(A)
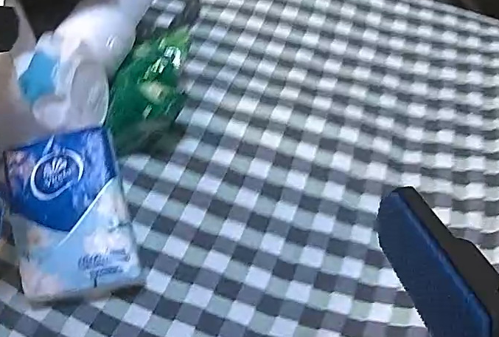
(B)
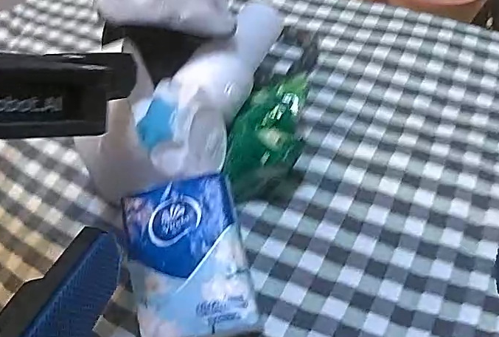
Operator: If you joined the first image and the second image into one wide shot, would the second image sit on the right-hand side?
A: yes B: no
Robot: B
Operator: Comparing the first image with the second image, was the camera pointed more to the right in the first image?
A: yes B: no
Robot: A
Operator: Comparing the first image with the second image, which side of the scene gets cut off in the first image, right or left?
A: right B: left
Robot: B
